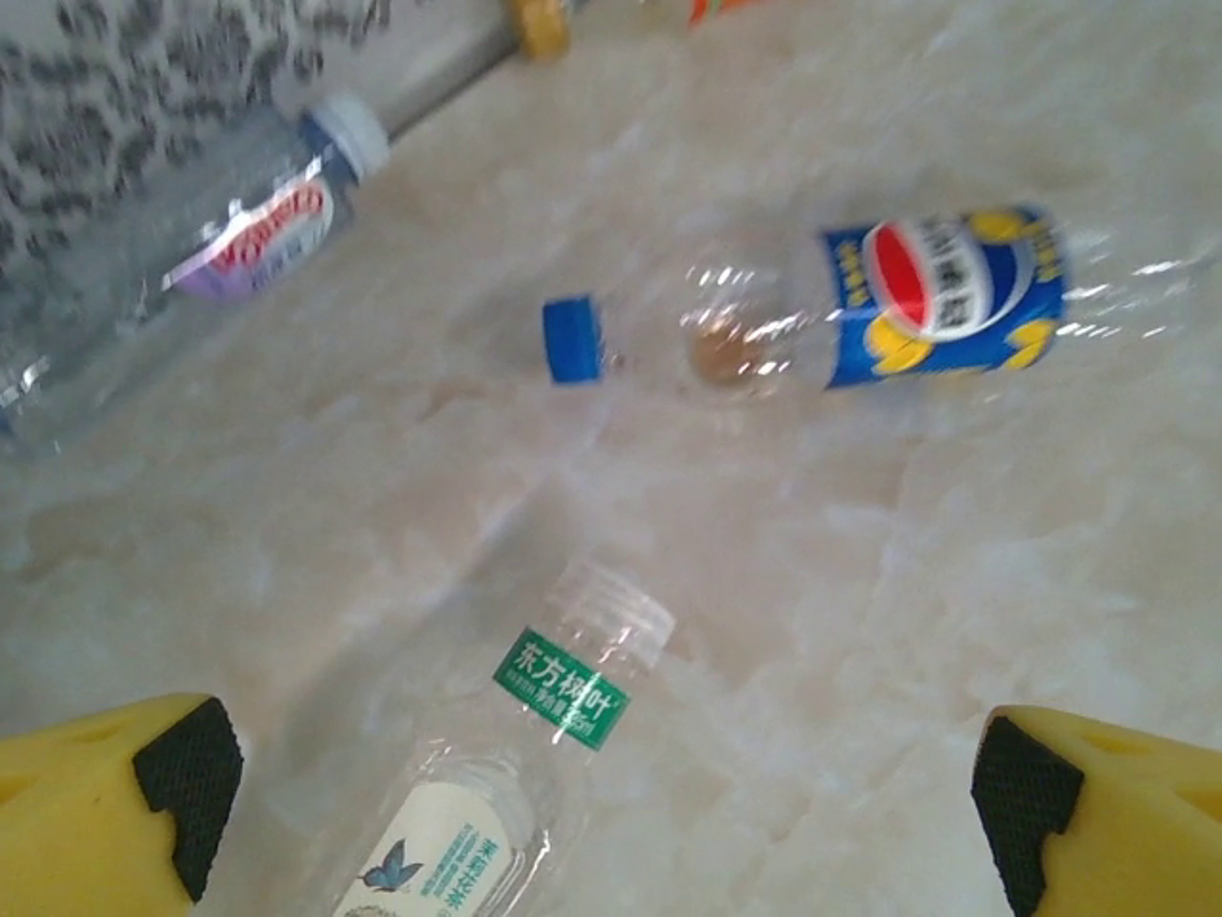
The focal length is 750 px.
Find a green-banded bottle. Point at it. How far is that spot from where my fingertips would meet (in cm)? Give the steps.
Where the fingertips would meet: at (604, 739), depth ≈ 9.4 cm
Green-banded bottle: at (554, 707), depth ≈ 21.5 cm
Ahead = object depth - fingertip depth = 21.5 - 9.4 = 12.1 cm
Right of the fingertips ≈ -1.3 cm
Down from the fingertips ≈ 3.5 cm
Distance = √(ahead² + right² + down²) = √(12.1² + (-1.3)² + 3.5²) = 12.7 cm
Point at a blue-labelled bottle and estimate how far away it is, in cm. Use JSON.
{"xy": [936, 297], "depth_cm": 24.2}
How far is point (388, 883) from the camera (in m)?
0.19
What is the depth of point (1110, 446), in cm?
28.5
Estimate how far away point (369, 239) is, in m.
0.32
